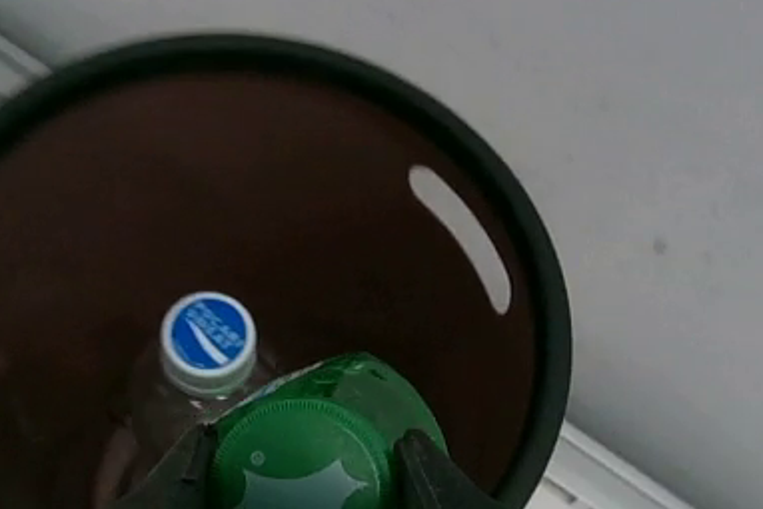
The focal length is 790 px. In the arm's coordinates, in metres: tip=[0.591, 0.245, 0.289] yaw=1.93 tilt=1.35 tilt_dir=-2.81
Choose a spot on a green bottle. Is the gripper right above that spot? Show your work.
Green bottle: at (300, 492)
Where the gripper would land: (307, 445)
Offset right in the picture ≈ -0.003 m
Offset up in the picture ≈ -0.015 m
Picture right, in the arm's axes = (cos(yaw), sin(yaw)) = (cos(1.93), sin(1.93)) = (-0.352, 0.936)
Picture up, in the arm's axes = (-sin(yaw), cos(yaw)) = (-0.936, -0.352)
Move = offset right × picture right + offset up × picture up = -0.003 × (-0.352, 0.936) + (-0.015) × (-0.936, -0.352) = (0.015, 0.002) m
Target = tip + move = (0.591, 0.245) + (0.015, 0.002) = (0.606, 0.247) m
Length of the move = √(0.015² + 0.002²) = 0.015 m
Lined up (within 0.02 m)? 0.015 < 0.02, so yes
